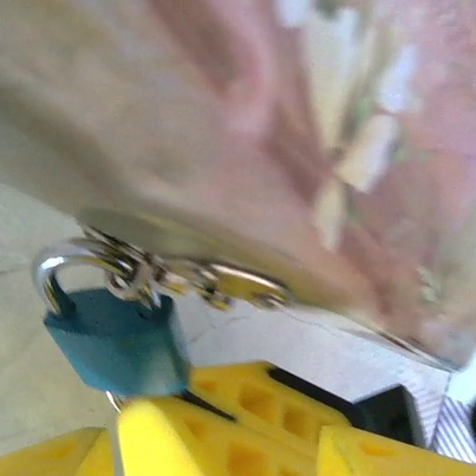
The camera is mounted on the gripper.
What planar nudge makes the fingers point straight at the padlock seen at (124, 347)? Tell me briefly.
Answer: 1.6 cm to the left and 2.4 cm up.
